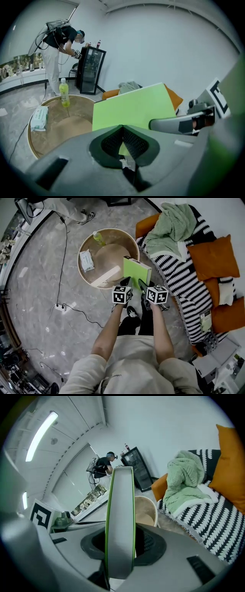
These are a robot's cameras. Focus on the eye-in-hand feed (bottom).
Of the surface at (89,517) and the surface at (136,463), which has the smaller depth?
The surface at (136,463).
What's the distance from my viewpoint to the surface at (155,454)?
3.2 ft.
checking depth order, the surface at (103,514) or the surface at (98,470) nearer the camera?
The surface at (98,470).
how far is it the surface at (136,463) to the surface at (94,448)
6.2 ft.
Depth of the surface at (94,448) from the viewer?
5.7 ft.
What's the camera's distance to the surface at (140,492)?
5.3 ft.
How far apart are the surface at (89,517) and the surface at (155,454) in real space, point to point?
11.1 ft.
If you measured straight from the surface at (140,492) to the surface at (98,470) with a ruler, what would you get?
3.9 ft.
